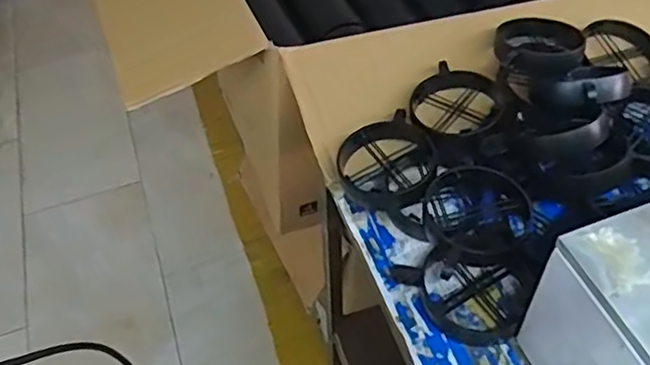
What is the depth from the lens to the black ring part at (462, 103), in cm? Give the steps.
Edges: (409, 99), (506, 99)
Real size parallel to the image plane ≈ 10.8 cm
Apparent size = 506 - 409 = 97 px
Focal length ≈ 630 px
Depth = focal length × real size / apparent size = 630 × 10.8 / 97 = 70.1 cm
